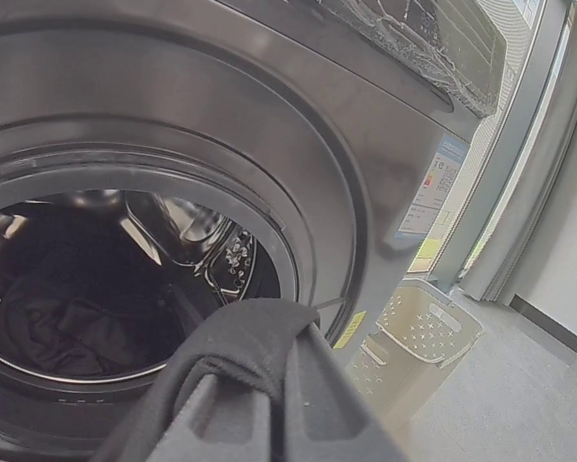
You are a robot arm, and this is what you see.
camera depth of the point at (473, 278) ... 6.5 feet
the point at (285, 5) camera range ... 0.5 feet
farther object (the point at (83, 423) | the point at (560, 39)) ... The point at (560, 39)
estimated depth of the point at (355, 306) ... 1.2 feet
depth at the point at (532, 6) ... 4.5 feet
lens-to-point at (521, 367) distance ... 4.7 feet
